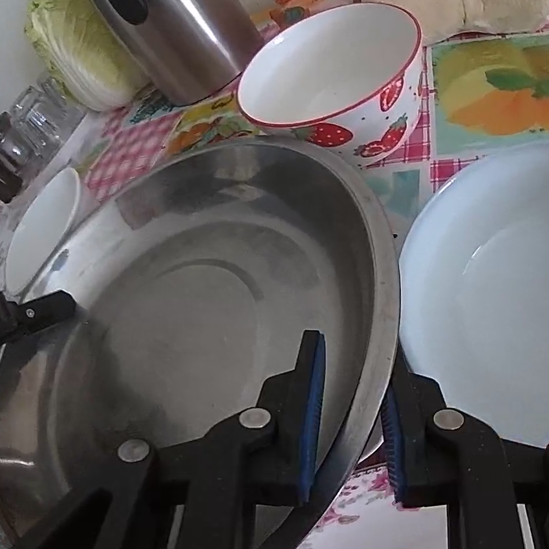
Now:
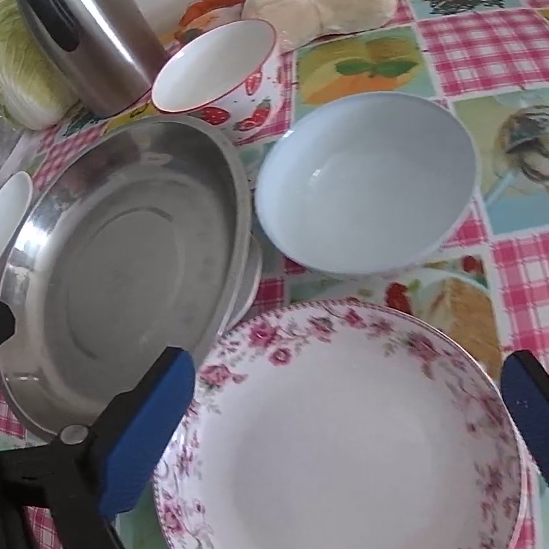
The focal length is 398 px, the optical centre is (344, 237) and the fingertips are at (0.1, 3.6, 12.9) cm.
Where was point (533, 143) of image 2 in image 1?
out of view
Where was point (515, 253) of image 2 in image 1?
out of view
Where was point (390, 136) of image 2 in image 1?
out of view
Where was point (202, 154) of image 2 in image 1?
[318, 193]
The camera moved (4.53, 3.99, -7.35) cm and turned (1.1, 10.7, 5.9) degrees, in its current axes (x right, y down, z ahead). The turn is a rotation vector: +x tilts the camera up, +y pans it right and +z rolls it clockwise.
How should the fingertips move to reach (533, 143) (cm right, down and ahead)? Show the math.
In image 1: out of view, so can't triangulate
Depth ≈ 24.0 cm
Right of the camera ≈ 12.7 cm
Down from the camera ≈ -6.3 cm
Offset = (right, down, depth) − fingertips = (12.7, -6.3, 24.0) − (0.1, 3.6, 12.9) = (12.6, -9.9, 11.1) cm
Would the fingertips close on that exact spot? no
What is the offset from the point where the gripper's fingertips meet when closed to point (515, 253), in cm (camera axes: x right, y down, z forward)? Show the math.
In image 1: out of view, so can't triangulate
Depth ≈ 20.8 cm
Right of the camera ≈ 9.5 cm
Down from the camera ≈ 0.9 cm
Offset = (right, down, depth) − fingertips = (9.5, 0.9, 20.8) − (0.1, 3.6, 12.9) = (9.4, -2.7, 7.9) cm
Would the fingertips close on that exact spot? no
